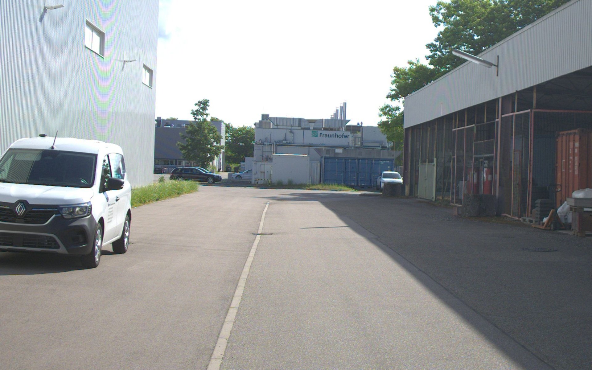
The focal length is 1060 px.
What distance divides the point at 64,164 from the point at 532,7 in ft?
191

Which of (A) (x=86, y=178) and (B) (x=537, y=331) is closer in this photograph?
(B) (x=537, y=331)

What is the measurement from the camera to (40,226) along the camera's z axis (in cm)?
1363

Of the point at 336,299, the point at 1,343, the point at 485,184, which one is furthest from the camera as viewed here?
the point at 485,184

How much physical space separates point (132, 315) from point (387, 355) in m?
3.07

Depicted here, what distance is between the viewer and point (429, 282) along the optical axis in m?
13.9

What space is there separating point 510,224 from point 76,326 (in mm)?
21005

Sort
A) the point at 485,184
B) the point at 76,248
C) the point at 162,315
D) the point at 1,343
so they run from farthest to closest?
the point at 485,184 → the point at 76,248 → the point at 162,315 → the point at 1,343

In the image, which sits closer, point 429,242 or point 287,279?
point 287,279

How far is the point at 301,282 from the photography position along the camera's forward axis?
46.2 ft

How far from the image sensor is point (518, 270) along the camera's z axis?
51.6 feet

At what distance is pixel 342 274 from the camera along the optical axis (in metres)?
15.1

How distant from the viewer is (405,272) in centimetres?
1528

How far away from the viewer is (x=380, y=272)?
15.4 metres

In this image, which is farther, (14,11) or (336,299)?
(14,11)

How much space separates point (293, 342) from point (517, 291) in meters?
4.73

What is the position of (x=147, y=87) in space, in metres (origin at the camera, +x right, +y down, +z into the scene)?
(-7.34, -4.66, 53.08)

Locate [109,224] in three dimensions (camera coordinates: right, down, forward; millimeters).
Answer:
(-2599, 597, 14852)

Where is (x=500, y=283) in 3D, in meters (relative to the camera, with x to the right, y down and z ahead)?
(2.73, 1.35, 13.96)

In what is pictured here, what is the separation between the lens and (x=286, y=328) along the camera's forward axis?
10.2m

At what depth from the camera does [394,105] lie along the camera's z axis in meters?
71.2

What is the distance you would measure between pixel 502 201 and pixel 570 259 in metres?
15.8

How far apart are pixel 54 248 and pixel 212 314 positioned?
12.1 feet
